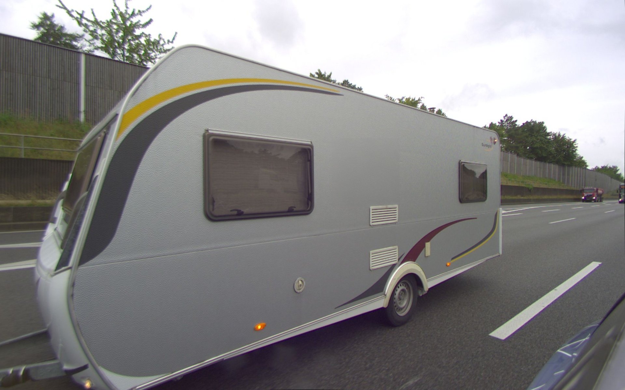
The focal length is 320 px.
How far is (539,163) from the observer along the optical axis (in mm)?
77665

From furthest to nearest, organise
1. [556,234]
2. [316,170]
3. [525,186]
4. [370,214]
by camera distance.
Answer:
[525,186] > [556,234] > [370,214] > [316,170]

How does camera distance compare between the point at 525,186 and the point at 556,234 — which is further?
the point at 525,186

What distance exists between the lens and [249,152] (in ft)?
7.69

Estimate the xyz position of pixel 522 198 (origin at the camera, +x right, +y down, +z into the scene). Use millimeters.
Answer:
(33636, 1082, 50652)

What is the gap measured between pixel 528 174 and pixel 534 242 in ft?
232

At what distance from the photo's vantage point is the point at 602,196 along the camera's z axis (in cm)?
7328

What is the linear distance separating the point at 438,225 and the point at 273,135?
8.64ft

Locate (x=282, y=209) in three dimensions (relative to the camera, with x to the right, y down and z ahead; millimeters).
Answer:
(-199, 133, 2519)

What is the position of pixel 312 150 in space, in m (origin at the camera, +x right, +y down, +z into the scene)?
(0.04, -0.35, 2.82)

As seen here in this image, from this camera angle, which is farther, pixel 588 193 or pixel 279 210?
pixel 588 193

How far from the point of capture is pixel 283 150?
251cm

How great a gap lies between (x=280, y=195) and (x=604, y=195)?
103m

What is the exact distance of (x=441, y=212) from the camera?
4.11 m

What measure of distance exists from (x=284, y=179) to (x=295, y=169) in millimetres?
120

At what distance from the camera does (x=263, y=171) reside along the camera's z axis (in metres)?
2.44

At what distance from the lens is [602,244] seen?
31.0ft

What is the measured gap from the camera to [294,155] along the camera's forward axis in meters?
2.63

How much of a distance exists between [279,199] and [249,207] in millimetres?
273

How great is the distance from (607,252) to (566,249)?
848 mm

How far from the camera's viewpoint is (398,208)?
11.5 ft

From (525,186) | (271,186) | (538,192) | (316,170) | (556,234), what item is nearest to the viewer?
(271,186)
